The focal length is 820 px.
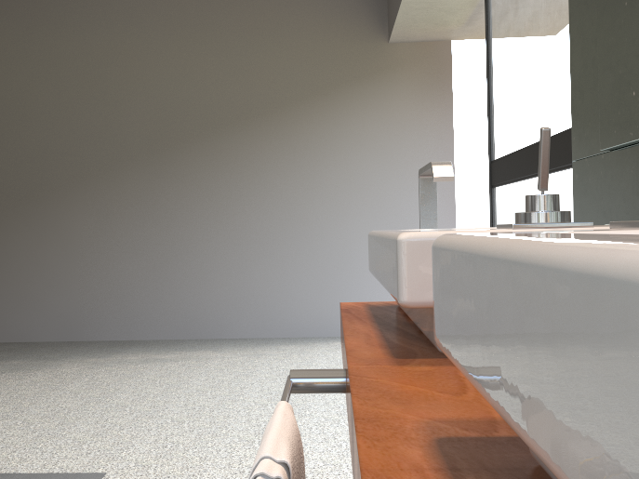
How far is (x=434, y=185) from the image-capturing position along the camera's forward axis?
1.86 meters

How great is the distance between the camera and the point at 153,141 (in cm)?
660

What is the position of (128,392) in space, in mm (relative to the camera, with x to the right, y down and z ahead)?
(-1042, 834, 4449)

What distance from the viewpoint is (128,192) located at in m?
6.60

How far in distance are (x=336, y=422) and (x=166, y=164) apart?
3.50 m

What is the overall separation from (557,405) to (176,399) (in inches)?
162

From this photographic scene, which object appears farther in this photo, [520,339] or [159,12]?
[159,12]

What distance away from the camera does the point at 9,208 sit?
21.7 ft

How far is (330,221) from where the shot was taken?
21.6 ft

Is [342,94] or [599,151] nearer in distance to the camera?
[599,151]

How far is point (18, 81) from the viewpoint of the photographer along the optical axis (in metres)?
6.60

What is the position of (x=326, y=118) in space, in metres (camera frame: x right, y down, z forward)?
(0.06, -0.96, 6.57)

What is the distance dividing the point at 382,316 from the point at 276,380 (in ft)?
11.0

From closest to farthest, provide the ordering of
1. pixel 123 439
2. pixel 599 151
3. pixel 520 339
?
1. pixel 520 339
2. pixel 599 151
3. pixel 123 439

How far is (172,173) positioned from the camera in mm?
6596

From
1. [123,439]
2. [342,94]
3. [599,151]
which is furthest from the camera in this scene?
[342,94]

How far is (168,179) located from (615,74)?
5.51 m

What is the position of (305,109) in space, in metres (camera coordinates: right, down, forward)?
(-0.11, -1.04, 6.57)

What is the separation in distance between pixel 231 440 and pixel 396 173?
3594mm

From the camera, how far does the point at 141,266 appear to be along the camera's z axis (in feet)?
21.7

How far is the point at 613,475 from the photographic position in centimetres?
23

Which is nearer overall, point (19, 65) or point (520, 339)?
point (520, 339)

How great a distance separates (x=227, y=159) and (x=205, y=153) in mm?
189
